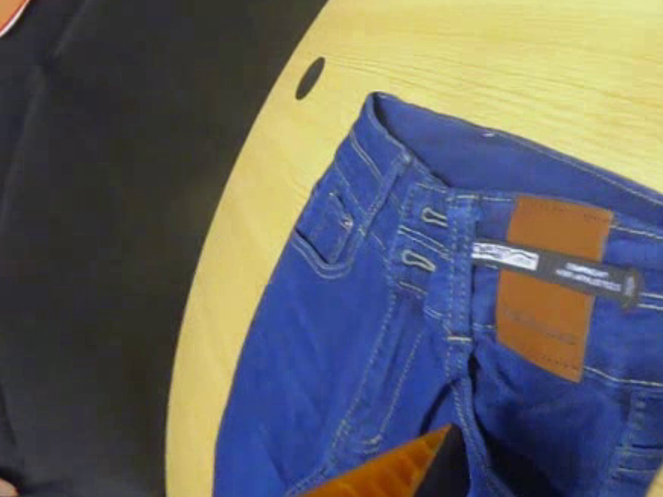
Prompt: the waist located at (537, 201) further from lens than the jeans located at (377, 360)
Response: No

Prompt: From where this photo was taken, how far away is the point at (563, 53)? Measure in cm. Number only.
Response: 19.3

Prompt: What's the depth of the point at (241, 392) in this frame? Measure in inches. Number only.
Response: 15.8

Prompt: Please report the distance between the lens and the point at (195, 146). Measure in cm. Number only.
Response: 59.0

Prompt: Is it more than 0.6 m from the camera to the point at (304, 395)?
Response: No

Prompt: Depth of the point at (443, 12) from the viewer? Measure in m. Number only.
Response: 0.302

